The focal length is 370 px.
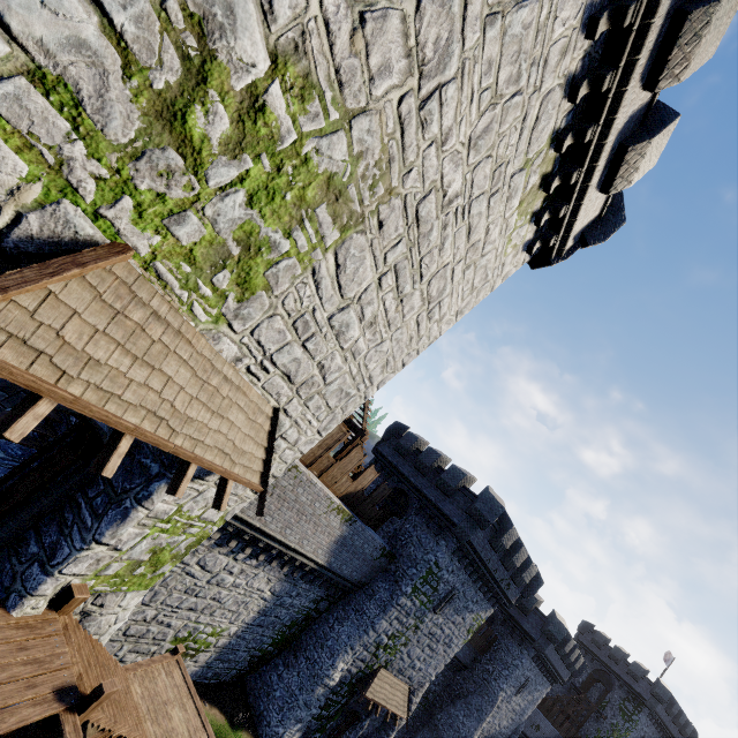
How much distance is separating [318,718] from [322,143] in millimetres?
27302

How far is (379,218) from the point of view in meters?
5.93

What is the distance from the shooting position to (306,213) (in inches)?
195

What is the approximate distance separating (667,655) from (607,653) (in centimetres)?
687

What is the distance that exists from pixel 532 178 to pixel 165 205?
7.80 metres

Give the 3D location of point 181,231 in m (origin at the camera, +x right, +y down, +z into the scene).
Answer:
(-2.05, -1.51, 4.04)

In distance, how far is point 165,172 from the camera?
359cm

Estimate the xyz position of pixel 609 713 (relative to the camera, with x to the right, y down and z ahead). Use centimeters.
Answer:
(2981, 4268, 4575)

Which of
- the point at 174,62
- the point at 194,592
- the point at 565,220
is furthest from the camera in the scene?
the point at 194,592

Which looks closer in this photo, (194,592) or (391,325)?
(391,325)

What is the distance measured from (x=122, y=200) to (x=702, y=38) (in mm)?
10866

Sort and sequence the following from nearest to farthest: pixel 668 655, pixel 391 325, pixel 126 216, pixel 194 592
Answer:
pixel 126 216
pixel 391 325
pixel 194 592
pixel 668 655

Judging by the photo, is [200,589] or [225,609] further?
[225,609]

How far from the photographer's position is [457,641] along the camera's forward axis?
82.5ft

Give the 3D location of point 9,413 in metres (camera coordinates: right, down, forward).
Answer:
(-3.19, 0.39, 3.28)

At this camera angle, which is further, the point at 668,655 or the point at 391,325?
the point at 668,655

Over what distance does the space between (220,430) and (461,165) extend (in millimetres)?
6048

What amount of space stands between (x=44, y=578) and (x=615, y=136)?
562 inches

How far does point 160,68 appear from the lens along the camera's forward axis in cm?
310

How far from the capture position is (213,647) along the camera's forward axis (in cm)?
1639

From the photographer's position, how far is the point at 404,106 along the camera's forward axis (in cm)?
491

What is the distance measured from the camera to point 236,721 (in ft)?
57.5

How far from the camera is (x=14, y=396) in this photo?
3889 mm
